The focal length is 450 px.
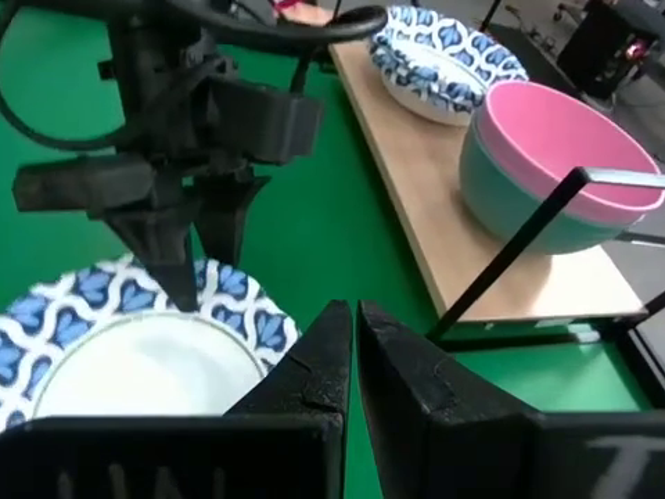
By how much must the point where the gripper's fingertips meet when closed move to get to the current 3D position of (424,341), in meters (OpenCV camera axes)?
(0.009, -0.002, -0.026)

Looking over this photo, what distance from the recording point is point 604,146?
1.265 ft

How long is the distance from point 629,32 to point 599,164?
3.316 metres

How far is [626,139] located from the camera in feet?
1.238

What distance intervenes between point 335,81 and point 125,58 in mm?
398

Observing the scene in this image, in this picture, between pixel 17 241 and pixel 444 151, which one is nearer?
pixel 17 241

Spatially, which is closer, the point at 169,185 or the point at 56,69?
the point at 169,185

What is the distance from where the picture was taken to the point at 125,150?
0.223m

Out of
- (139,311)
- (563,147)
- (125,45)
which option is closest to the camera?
(125,45)

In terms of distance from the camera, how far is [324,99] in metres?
0.554

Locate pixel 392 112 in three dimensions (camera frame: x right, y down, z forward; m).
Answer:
(0.063, -0.143, 0.476)

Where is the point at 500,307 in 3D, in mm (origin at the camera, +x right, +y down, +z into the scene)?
(124, 43, 338)

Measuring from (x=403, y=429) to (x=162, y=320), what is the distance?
0.257m

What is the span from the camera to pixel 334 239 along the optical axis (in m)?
0.398

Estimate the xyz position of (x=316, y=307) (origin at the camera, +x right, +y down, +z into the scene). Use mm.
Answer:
(-12, 44, 346)

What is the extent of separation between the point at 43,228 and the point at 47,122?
5.07 inches

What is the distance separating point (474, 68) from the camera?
20.94 inches

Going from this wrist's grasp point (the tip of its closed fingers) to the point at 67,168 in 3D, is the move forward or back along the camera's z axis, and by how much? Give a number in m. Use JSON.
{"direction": "forward", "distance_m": 0.074}

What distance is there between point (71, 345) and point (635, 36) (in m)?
3.699

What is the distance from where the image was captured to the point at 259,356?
289mm

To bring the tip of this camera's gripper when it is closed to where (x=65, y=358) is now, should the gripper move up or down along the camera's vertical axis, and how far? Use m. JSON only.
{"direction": "down", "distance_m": 0.045}

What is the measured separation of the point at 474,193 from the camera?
35.8 cm

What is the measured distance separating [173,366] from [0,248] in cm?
14.8

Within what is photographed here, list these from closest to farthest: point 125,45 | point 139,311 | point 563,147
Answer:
point 125,45 < point 139,311 < point 563,147

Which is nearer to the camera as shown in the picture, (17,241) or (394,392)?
(394,392)

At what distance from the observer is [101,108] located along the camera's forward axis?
1.404 ft

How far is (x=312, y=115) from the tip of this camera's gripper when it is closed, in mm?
162
